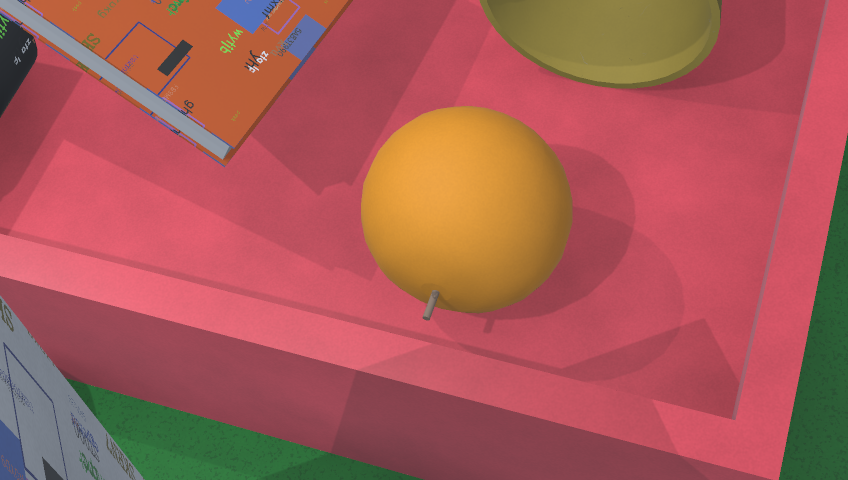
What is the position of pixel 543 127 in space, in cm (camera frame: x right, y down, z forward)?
(4.6, -4.3, 48.0)

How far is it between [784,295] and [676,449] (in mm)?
57

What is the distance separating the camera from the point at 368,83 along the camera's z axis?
1.643ft

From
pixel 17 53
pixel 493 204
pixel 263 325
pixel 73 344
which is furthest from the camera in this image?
pixel 17 53

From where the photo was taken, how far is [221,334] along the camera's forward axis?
363mm

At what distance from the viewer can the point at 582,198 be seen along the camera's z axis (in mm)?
461

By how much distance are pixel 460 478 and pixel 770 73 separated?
0.670ft

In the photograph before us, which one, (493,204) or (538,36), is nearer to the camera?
(493,204)

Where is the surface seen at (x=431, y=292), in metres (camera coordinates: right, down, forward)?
(0.002, 0.017, 0.407)

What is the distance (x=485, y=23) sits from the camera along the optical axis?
0.511 meters

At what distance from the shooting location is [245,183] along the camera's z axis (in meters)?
0.480

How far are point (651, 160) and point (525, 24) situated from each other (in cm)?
7.3

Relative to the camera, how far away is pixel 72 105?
51.0 cm

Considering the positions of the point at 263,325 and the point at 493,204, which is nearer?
the point at 263,325

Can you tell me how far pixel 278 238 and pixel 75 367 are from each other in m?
0.087

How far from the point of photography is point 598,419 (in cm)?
33.7

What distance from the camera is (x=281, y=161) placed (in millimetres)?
484

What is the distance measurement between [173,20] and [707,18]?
191 mm

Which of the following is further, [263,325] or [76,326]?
[76,326]

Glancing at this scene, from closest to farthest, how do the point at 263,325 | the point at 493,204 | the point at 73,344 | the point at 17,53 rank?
1. the point at 263,325
2. the point at 493,204
3. the point at 73,344
4. the point at 17,53

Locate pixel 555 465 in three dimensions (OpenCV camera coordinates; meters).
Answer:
(0.038, 0.066, 0.364)

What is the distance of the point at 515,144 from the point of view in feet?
1.300

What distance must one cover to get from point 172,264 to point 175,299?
96mm
